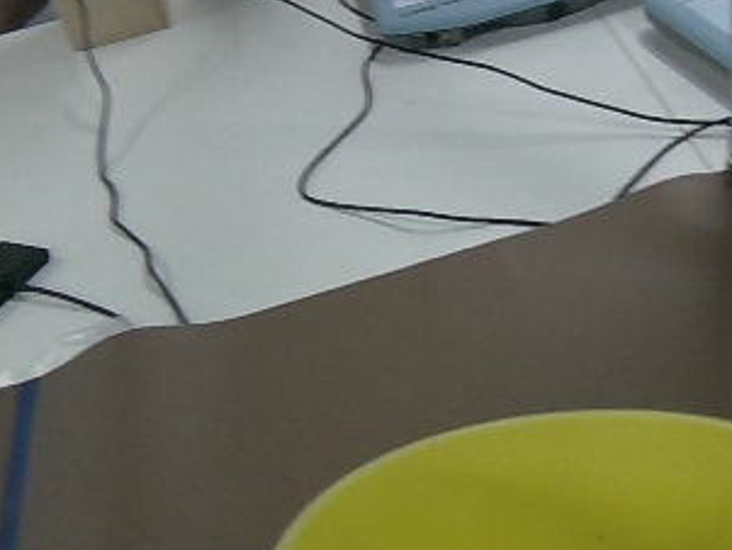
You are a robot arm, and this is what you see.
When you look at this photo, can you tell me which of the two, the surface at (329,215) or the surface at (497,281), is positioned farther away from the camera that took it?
surface at (329,215)

